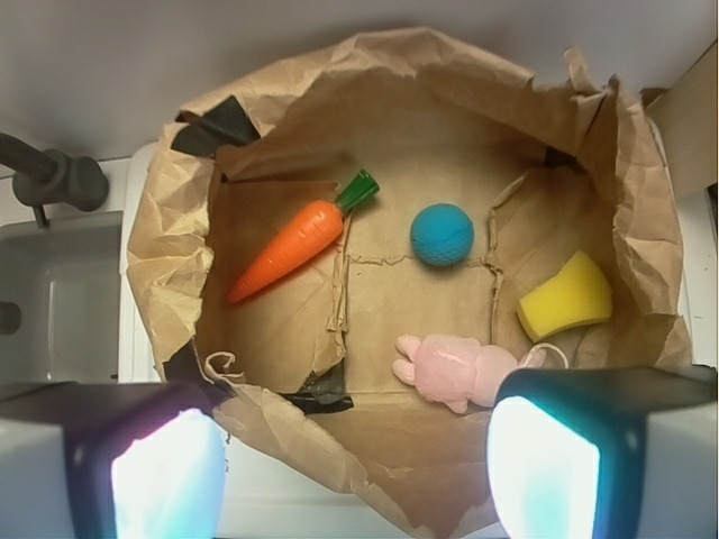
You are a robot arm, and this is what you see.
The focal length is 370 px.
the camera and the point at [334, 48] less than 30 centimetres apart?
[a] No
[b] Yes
[b] Yes
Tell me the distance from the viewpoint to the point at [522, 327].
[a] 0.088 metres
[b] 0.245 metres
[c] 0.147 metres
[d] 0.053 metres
[b] 0.245 metres
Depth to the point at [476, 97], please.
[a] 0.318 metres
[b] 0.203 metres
[b] 0.203 metres
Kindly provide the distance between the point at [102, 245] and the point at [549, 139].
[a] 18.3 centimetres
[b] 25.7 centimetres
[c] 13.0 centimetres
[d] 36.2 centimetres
[d] 36.2 centimetres
